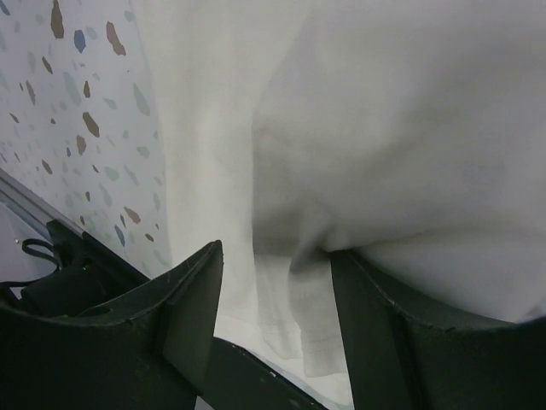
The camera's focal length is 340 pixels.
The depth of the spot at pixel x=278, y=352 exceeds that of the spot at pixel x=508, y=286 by 82 millimeters.
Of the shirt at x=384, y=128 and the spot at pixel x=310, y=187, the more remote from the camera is the spot at pixel x=310, y=187.
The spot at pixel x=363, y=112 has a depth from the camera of 116 millimeters.
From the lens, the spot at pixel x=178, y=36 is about 155 millimeters away.
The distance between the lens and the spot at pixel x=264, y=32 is 129 millimeters.
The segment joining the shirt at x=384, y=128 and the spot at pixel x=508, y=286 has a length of 67 millimeters.
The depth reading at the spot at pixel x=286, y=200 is 150 millimeters.
